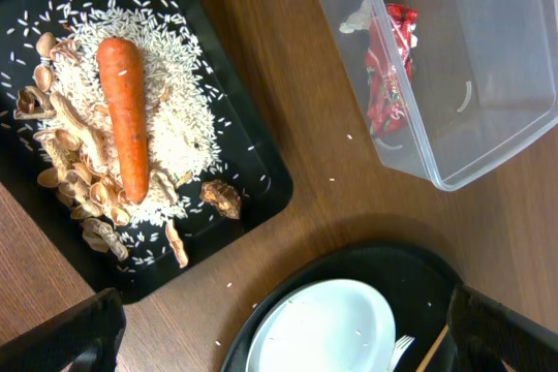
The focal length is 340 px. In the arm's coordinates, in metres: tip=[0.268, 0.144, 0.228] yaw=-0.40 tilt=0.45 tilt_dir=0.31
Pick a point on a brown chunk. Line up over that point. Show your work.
Brown chunk: at (220, 195)
Spot straight below the gripper: (201, 182)
Error right in the picture ~ 0.015 m
Error up in the picture ~ -0.010 m
Picture right, in the arm's axes = (cos(yaw), sin(yaw)) = (cos(-0.40), sin(-0.40)) = (0.921, -0.389)
Picture up, in the arm's axes = (-sin(yaw), cos(yaw)) = (0.389, 0.921)
Move = error right * picture right + error up * picture up = 0.015 * (0.921, -0.389) + (-0.010) * (0.389, 0.921) = (0.010, -0.015) m
New position = tip + move = (0.268, 0.144) + (0.010, -0.015) = (0.278, 0.129) m
Length of the move = sqrt(0.010**2 + (-0.015)**2) = 0.018 m
Lined up already (within 0.02 m)? 0.018 < 0.02, so yes
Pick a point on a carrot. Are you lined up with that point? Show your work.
Carrot: at (119, 55)
Spot straight below the gripper: (201, 182)
Error right in the picture ~ -0.060 m
Error up in the picture ~ 0.104 m
Picture right, in the arm's axes = (cos(yaw), sin(yaw)) = (cos(-0.40), sin(-0.40)) = (0.921, -0.389)
Picture up, in the arm's axes = (-sin(yaw), cos(yaw)) = (0.389, 0.921)
Move = error right * picture right + error up * picture up = -0.060 * (0.921, -0.389) + 0.104 * (0.389, 0.921) = (-0.015, 0.119) m
New position = tip + move = (0.268, 0.144) + (-0.015, 0.119) = (0.253, 0.263) m
Length of the move = sqrt((-0.015)**2 + 0.119**2) = 0.120 m
Lined up (within 0.02 m)? 0.120 >= 0.02, so no
